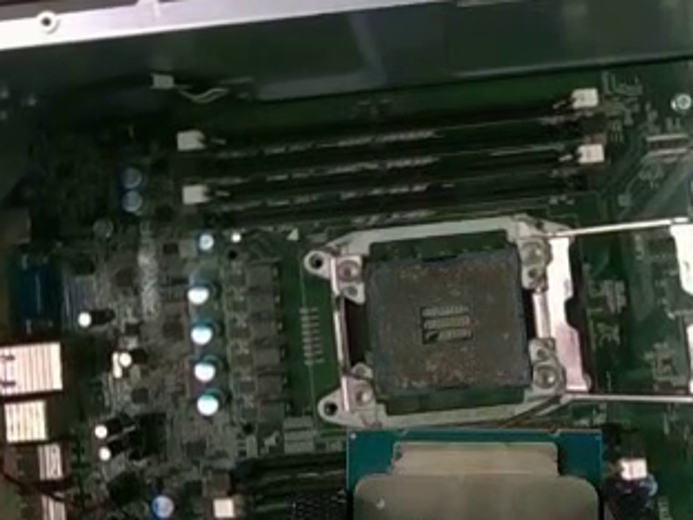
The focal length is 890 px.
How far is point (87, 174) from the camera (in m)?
0.342
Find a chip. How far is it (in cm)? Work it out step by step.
Pixel: (449, 330)
Edges: (367, 331), (524, 317)
Span in the image = √((524 − 367)² + (331 − 317)²) = 158 px
Actual span ≈ 5.9 cm
Distance from the camera = focal length × actual span / span in the image = 890 × 5.9 / 158 = 33.2 cm
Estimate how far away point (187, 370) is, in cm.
33.5
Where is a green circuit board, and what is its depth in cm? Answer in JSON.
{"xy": [138, 234], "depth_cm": 34.0}
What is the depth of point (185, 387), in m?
0.335
